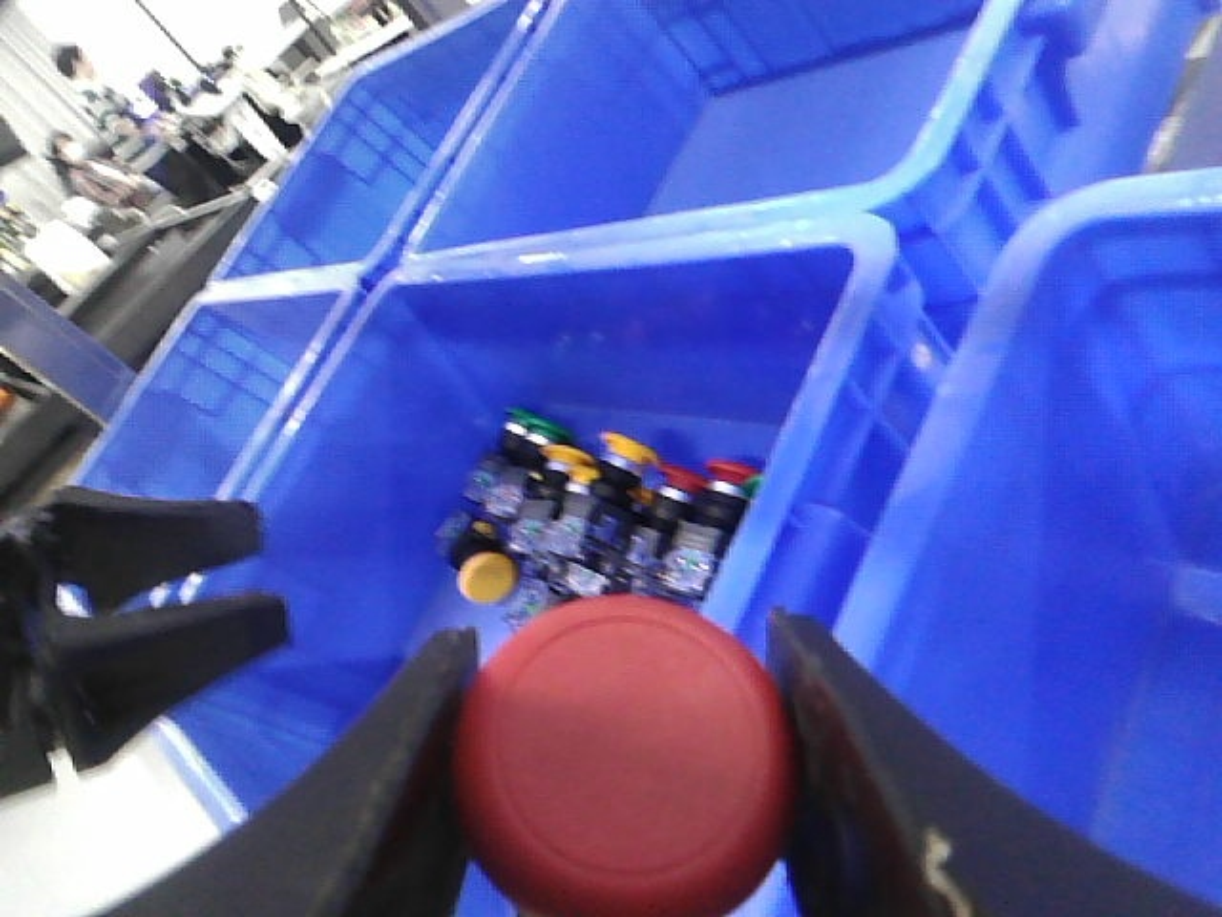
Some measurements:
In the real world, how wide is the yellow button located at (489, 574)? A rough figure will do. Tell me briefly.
Something like 4 cm.
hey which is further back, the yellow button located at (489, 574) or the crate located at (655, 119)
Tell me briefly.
The crate, by depth.
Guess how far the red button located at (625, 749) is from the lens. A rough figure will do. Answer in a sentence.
That's 10 cm.
